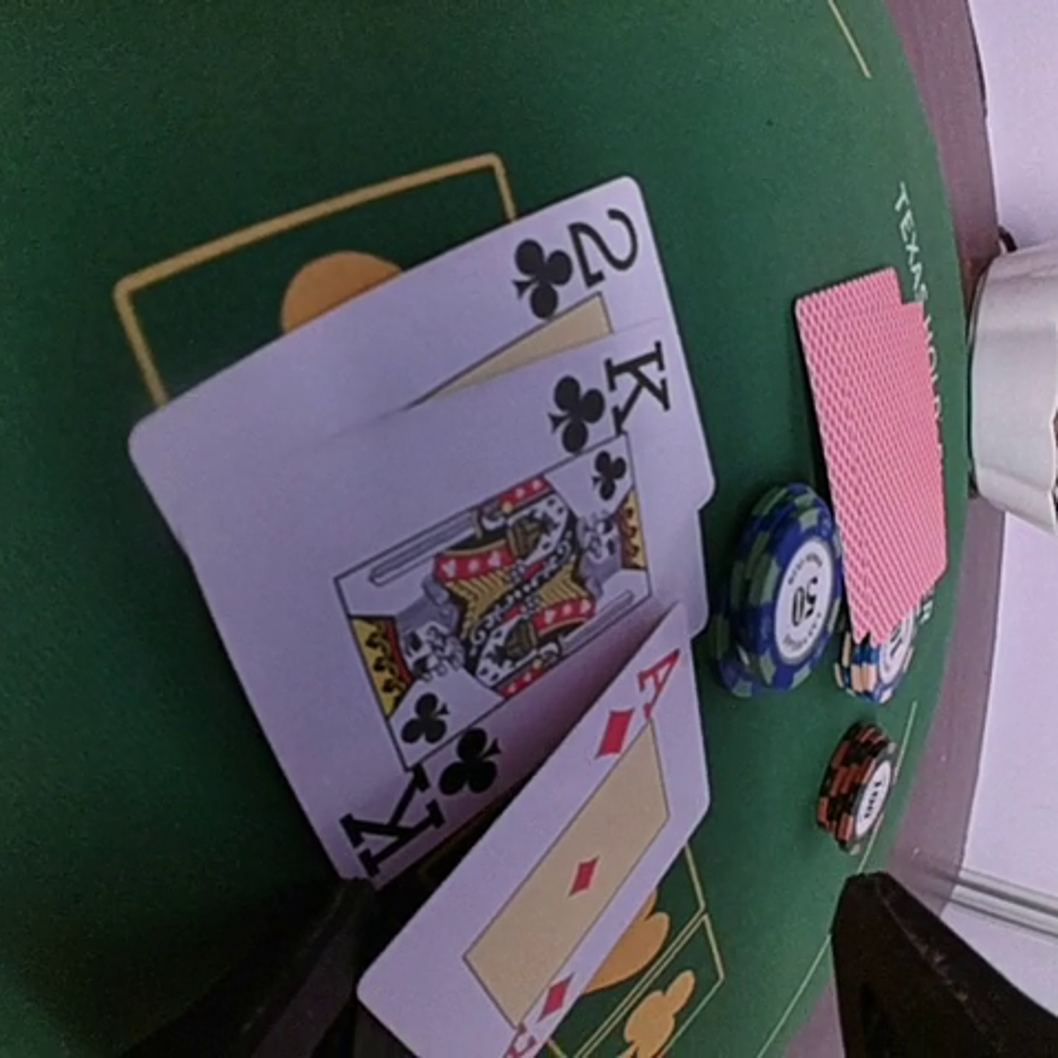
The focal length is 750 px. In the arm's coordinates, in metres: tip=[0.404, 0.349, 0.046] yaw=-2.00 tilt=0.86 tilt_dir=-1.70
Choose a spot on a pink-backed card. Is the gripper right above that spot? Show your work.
Pink-backed card: at (862, 340)
Where the gripper would land: (503, 863)
Offset right in the image ≈ 0.125 m
Offset up in the image ≈ 0.081 m
Image right, in the arm's axes = (cos(yaw), sin(yaw)) = (cos(-2.00), sin(-2.00)) = (-0.416, -0.909)
Image up, in the arm's axes = (-sin(yaw), cos(yaw)) = (0.909, -0.416)
Move = offset right × image right + offset up × image up = 0.125 × (-0.416, -0.909) + 0.081 × (0.909, -0.416) = (0.022, -0.147) m
Target = tip + move = (0.404, 0.349) + (0.022, -0.147) = (0.426, 0.202) m
Length of the move = √(0.022² + (-0.147)²) = 0.149 m
Lined up (within 0.02 m)? 0.149 ≥ 0.02, so no
